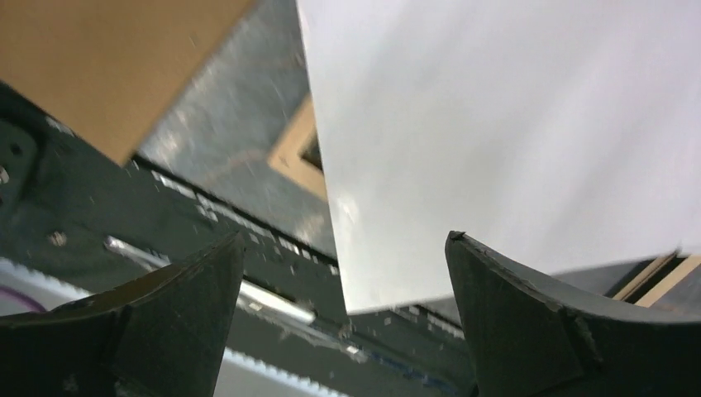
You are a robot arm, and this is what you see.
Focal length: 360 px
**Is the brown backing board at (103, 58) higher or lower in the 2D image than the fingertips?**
higher

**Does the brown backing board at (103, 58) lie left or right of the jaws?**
left

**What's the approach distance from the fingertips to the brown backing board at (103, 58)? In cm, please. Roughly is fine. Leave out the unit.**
12

